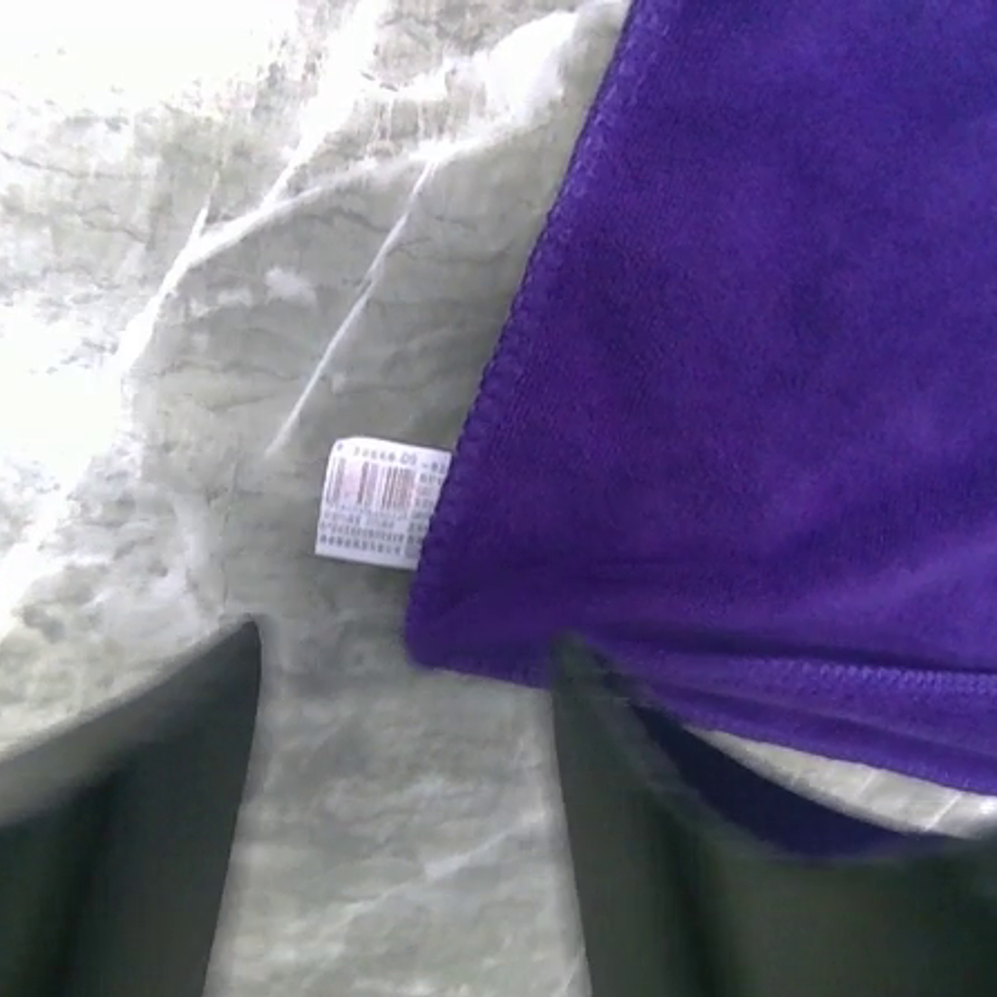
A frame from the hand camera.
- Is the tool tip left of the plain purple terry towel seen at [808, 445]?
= Yes.
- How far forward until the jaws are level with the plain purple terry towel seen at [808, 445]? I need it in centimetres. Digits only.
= 4.7
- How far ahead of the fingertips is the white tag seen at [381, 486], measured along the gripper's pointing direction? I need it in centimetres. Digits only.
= 3.5
